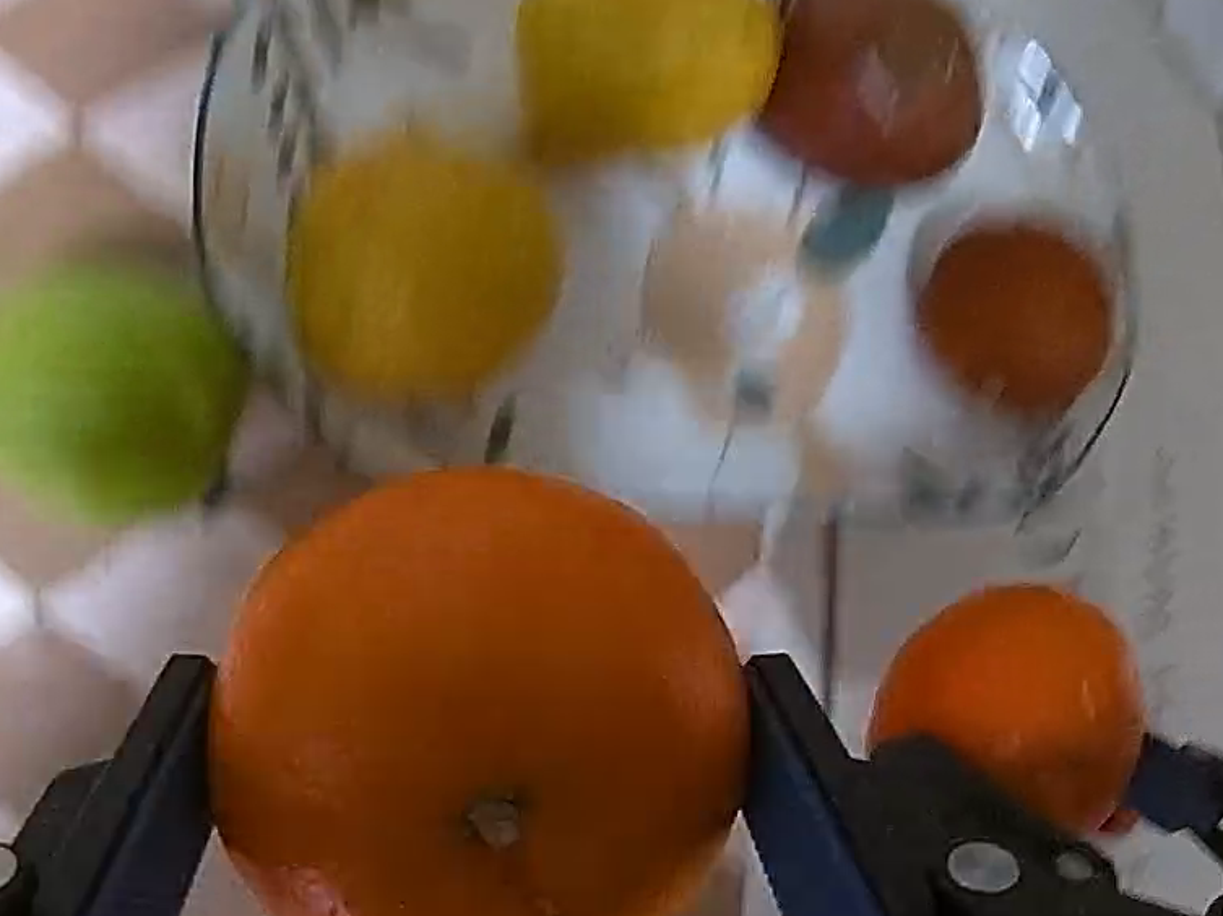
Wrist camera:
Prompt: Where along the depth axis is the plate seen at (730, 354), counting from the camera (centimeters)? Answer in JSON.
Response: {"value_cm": 25.5}

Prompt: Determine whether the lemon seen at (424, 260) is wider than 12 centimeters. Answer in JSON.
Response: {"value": false}

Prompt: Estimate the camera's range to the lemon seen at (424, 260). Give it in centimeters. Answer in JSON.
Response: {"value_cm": 18.9}

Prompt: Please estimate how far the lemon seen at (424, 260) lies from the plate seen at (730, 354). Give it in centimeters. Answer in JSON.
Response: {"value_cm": 10.2}

